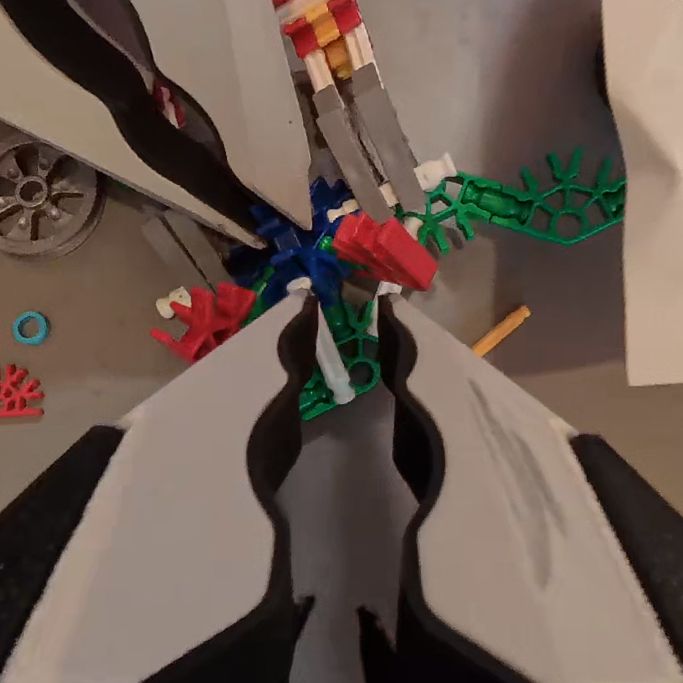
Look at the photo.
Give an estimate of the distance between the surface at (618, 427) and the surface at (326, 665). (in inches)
3.8
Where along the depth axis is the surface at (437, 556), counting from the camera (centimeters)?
7.6
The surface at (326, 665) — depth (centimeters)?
16.5
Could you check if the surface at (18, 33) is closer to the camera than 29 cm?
Yes
